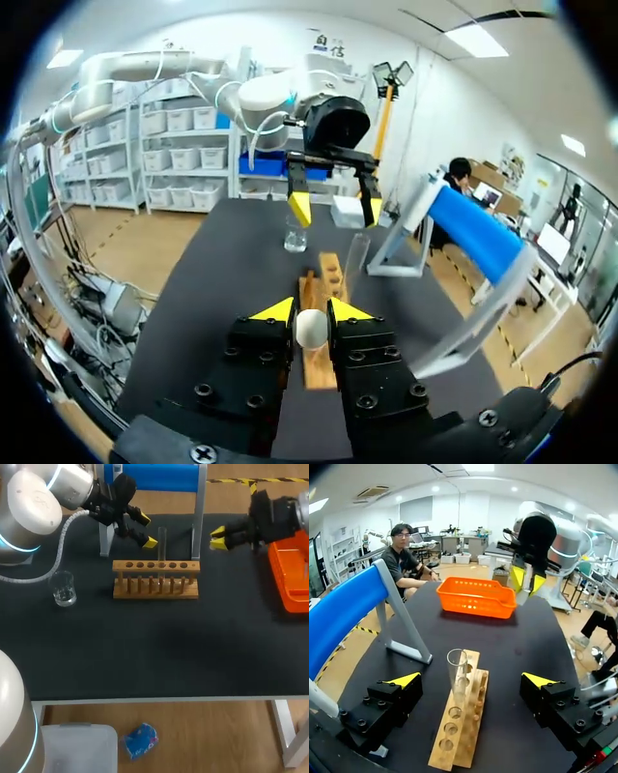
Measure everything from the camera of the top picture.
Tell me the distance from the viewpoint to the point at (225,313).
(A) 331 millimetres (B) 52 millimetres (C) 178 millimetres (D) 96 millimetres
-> A
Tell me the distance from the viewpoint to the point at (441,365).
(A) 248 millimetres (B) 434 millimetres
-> A
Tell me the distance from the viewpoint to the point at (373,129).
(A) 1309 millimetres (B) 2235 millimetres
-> B
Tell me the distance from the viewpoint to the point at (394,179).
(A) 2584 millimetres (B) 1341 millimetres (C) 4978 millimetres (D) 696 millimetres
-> A
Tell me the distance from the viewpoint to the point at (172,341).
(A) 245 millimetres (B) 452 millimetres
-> A
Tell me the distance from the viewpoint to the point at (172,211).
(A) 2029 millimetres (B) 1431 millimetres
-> A
